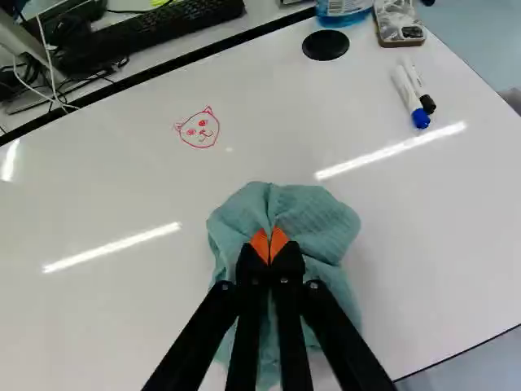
1. Which one is less deep in the scene, the towel or the black disc?
towel
2. Camera-wise, the red cat-face drawing or the keyboard, which is closer?
red cat-face drawing
3. Not the length, the width: how wide is the red cat-face drawing in cm? Digits only.
7.0
